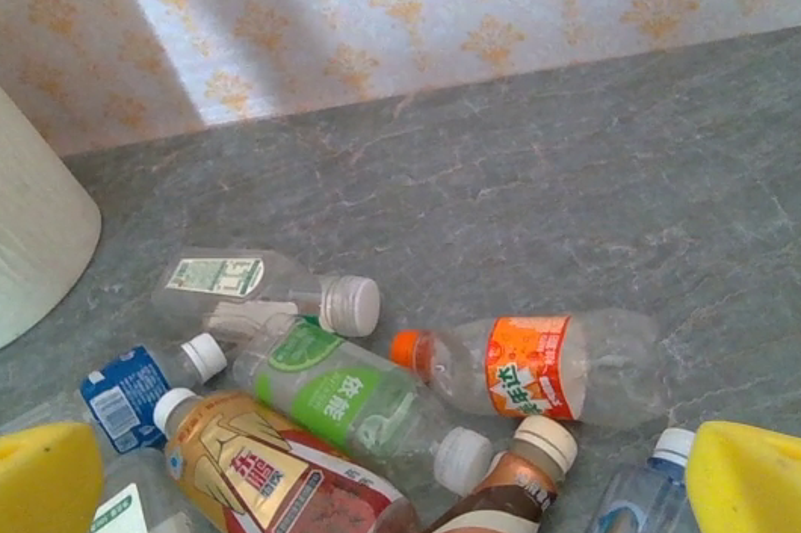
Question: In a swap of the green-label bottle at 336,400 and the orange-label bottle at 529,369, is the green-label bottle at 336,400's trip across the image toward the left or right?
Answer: right

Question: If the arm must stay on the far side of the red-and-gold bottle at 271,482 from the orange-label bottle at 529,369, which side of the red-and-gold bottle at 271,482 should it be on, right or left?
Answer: left

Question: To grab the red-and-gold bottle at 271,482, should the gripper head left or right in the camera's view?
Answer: left

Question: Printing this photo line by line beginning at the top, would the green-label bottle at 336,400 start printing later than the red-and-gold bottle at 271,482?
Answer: no

